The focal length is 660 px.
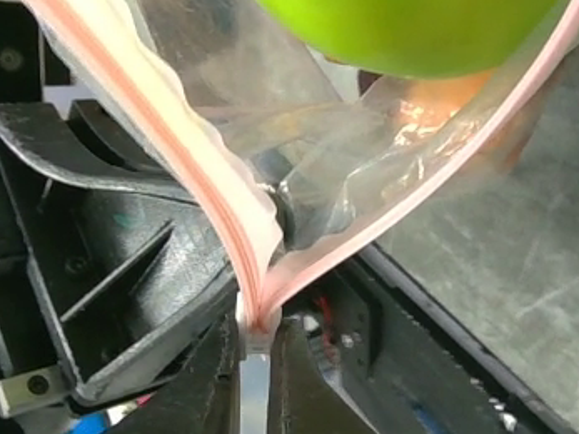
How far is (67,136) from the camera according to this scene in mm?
208

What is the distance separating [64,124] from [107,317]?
0.224 feet

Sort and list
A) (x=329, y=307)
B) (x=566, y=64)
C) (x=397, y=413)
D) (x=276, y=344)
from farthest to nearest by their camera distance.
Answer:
(x=329, y=307) > (x=397, y=413) > (x=566, y=64) > (x=276, y=344)

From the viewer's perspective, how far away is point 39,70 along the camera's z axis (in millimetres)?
245

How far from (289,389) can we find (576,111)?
186mm

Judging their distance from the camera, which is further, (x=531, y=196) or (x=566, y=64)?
(x=531, y=196)

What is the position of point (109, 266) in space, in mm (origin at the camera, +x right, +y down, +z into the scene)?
(-54, 15, 194)

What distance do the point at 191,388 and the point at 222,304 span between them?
0.061m

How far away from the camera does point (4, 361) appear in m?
0.189

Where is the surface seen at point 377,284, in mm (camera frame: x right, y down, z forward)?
(56, 43, 414)

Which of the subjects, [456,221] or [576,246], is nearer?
[576,246]

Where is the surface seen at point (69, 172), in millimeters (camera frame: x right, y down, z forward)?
(-63, -13, 187)

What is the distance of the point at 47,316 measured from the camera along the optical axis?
18.9cm

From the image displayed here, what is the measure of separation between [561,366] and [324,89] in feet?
0.580

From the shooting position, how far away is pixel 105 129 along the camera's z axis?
21.9 centimetres

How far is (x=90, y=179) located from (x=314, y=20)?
3.50 inches

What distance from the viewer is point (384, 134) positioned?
0.171 m

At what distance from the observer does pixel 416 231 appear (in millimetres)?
361

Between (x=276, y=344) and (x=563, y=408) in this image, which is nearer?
(x=276, y=344)

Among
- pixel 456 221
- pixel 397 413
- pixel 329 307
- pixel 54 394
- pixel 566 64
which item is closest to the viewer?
pixel 54 394

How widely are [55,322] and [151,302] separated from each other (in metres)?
0.029

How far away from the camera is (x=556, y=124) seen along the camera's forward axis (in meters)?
0.248

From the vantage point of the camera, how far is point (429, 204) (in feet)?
1.120
